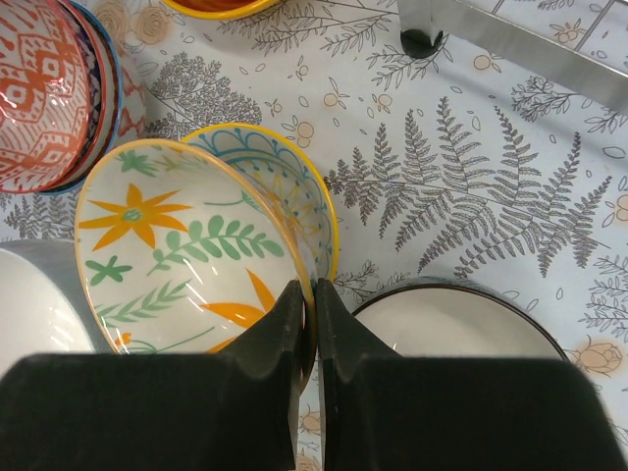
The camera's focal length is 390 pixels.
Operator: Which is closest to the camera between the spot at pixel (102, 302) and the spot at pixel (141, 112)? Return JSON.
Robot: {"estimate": "spot at pixel (102, 302)"}
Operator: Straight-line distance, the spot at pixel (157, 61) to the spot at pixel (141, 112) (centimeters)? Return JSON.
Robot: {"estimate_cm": 5.8}
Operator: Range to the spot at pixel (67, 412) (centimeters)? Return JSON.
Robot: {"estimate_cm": 3.1}
